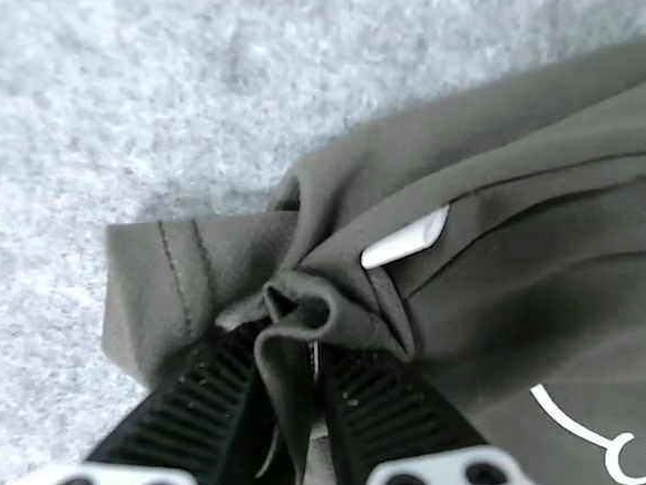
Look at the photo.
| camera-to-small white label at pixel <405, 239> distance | 11.7 cm |
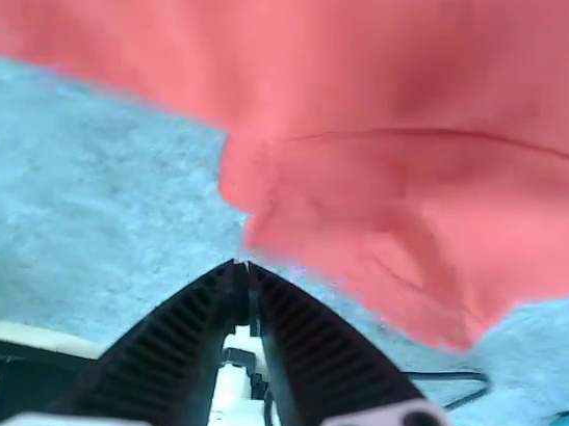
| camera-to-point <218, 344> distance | 11.2 cm |
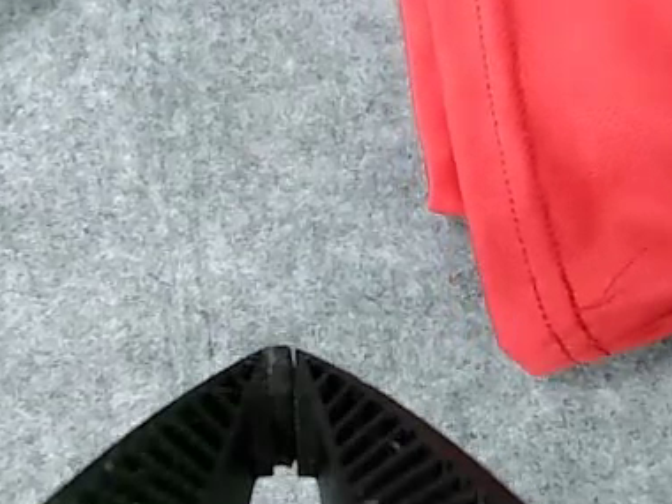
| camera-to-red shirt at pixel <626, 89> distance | 17.3 cm |
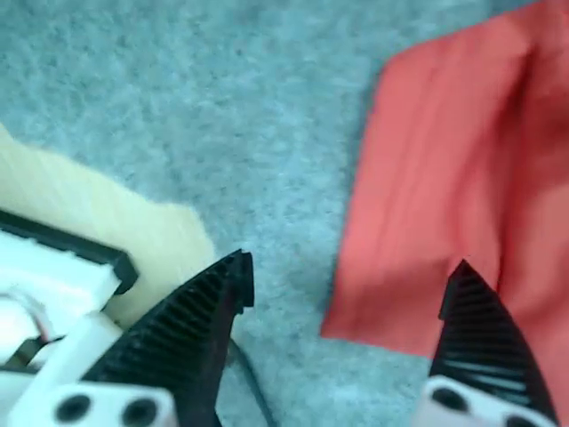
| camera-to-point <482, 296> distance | 10.7 cm |
